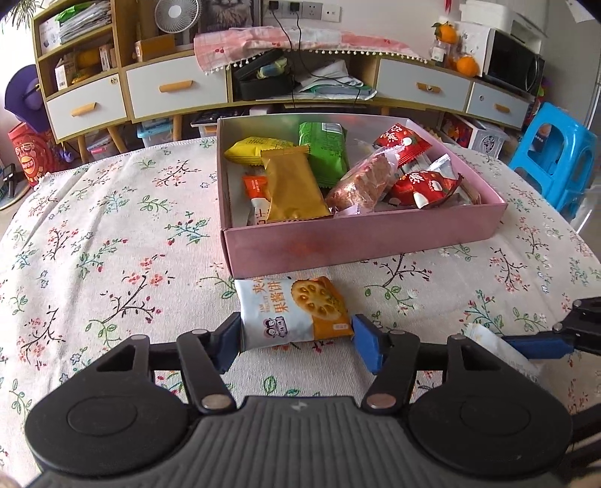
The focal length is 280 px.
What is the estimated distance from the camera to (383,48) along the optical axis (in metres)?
0.798

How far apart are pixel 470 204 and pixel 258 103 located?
0.923 metres

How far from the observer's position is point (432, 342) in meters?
0.163

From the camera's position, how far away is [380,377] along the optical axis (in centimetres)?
7.0

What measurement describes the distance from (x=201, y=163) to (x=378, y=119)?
230mm

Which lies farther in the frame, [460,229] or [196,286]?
[460,229]

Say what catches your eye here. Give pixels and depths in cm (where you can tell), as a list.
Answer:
- jam biscuit packet (295, 314): 14.1 cm
- pink box (361, 240): 19.1 cm
- green packet (325, 154): 23.4 cm
- gold packet (293, 188): 18.7 cm
- clear-wrapped pink bar (361, 184)
- flowered tablecloth (113, 244): 20.7 cm

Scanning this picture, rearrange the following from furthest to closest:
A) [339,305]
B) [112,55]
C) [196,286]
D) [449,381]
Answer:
[112,55] > [196,286] > [339,305] > [449,381]

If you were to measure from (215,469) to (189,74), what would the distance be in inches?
40.89

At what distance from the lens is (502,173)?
1.152ft

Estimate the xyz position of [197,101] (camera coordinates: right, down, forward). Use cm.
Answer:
(-35.9, -54.9, 84.2)

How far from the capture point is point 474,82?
88.1 centimetres

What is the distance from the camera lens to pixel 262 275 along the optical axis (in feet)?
0.627

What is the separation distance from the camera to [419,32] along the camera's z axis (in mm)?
932

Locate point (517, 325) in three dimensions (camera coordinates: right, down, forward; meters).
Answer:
(0.177, 0.056, 0.169)

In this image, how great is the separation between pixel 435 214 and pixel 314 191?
0.303ft

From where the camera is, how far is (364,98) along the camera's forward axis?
0.895 m

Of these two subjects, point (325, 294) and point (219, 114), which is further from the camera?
point (219, 114)
